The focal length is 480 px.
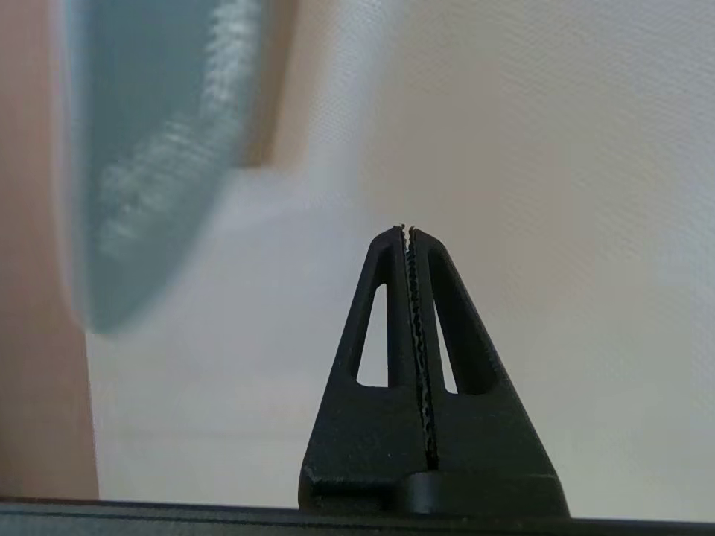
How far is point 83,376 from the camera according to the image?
430 mm

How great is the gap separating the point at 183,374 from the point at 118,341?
48 mm

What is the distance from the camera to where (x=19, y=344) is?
471 millimetres

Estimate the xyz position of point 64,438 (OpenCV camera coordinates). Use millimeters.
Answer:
(-318, 185, 516)

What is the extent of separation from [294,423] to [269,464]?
0.04 m

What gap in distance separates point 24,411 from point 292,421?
467 mm

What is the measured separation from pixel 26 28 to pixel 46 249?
6.48 inches

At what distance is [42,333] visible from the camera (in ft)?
1.43

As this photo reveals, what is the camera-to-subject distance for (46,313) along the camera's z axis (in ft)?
1.37

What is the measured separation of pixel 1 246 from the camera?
40.8cm

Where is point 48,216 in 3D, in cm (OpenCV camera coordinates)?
(-22.9, -3.8, 35.4)

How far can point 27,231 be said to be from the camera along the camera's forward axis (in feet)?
1.24

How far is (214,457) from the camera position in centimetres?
27.4

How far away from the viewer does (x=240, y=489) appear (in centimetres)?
27.6

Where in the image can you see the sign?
(155, 150)
